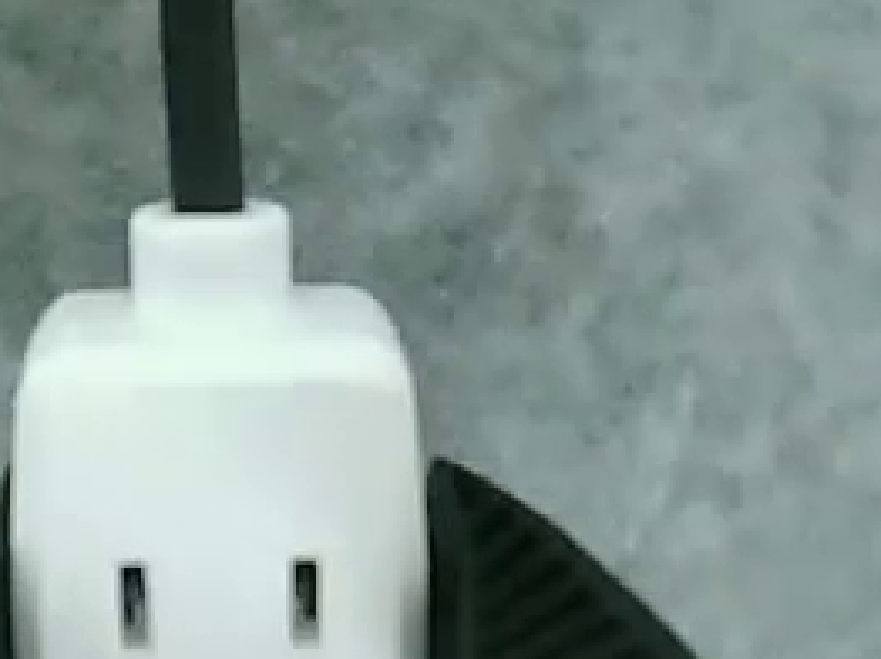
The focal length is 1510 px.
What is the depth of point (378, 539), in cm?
11.1
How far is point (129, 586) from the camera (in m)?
0.113
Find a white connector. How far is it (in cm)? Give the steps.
Location: (220, 472)
Edge pixels: (16, 591), (426, 582)
Span in pixels = sqrt((426 - 16)^2 + (591 - 582)^2) = 410 px
Actual span ≈ 3.0 cm
Distance from the camera = focal length * actual span / span in pixels = 1510 * 3.0 / 410 = 11.0 cm
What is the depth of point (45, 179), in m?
0.143
